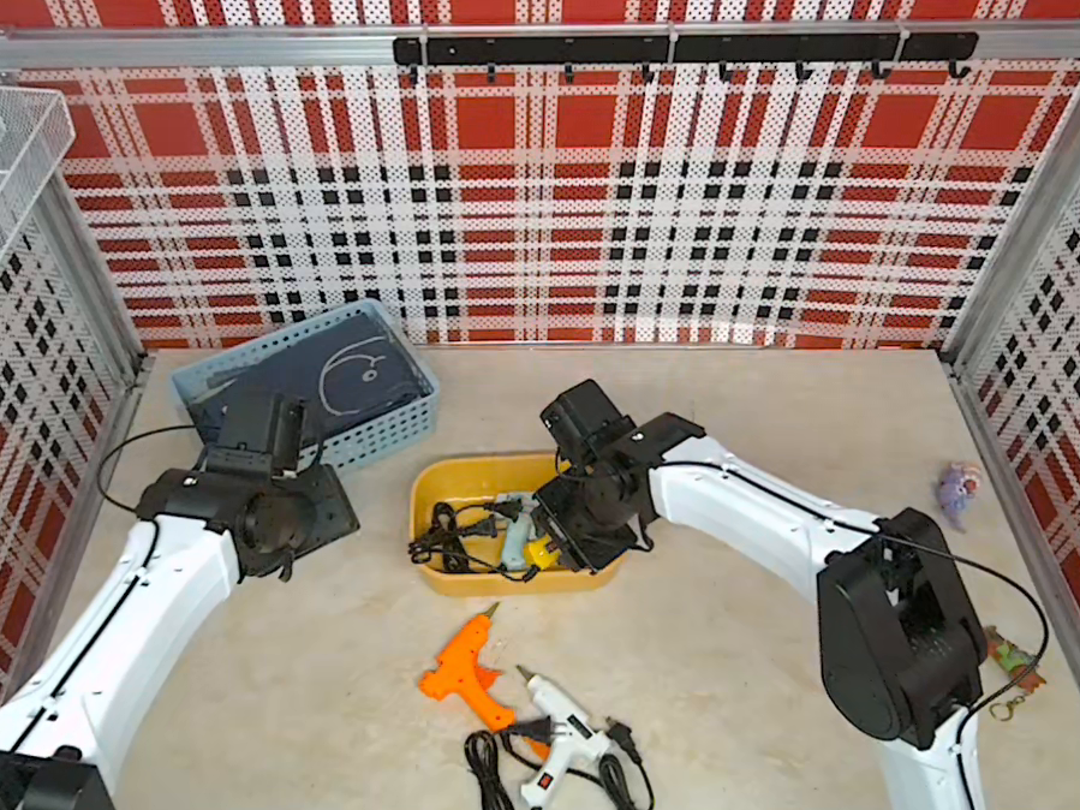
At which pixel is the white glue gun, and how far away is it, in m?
(576, 737), 0.870 m
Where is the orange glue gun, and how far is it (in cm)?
(458, 671), 92.6 cm
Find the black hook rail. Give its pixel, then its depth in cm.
(878, 47), 89.7 cm
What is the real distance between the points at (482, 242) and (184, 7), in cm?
43.4
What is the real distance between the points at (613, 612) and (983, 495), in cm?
48.4
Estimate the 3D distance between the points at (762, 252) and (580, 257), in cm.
24.3
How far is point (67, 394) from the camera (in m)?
1.134
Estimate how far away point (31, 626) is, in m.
1.025
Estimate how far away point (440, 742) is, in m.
0.892
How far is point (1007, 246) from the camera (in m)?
1.124
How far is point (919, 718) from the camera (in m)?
0.556
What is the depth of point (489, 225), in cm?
113.5
